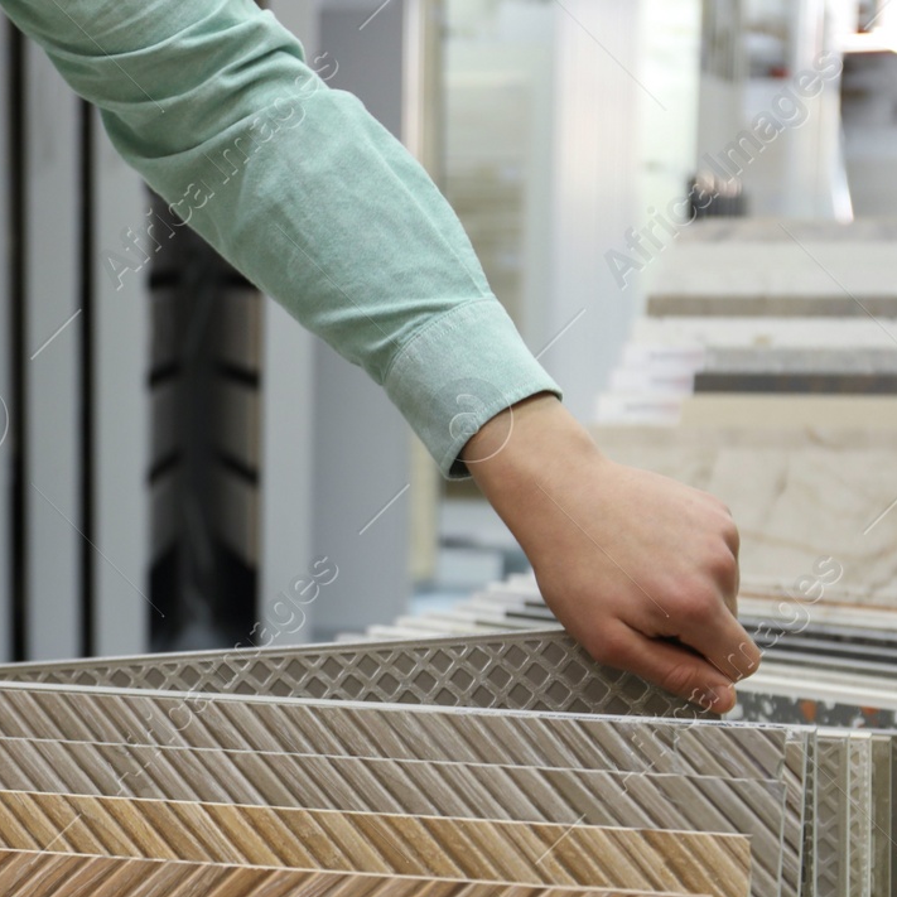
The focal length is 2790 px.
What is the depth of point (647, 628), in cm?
152.2
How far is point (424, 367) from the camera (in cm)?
159.8
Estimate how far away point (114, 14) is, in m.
1.68
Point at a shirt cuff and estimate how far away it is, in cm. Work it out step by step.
Pixel: (463, 376)
Endpoints: (415, 433), (511, 319)
Span in pixels = sqrt((511 - 415)^2 + (433 - 319)^2) = 149 px
Physical span: about 8.5 cm
Depth = focal length * physical span / span in pixels = 2790 * 8.5 / 149 = 159.2 cm
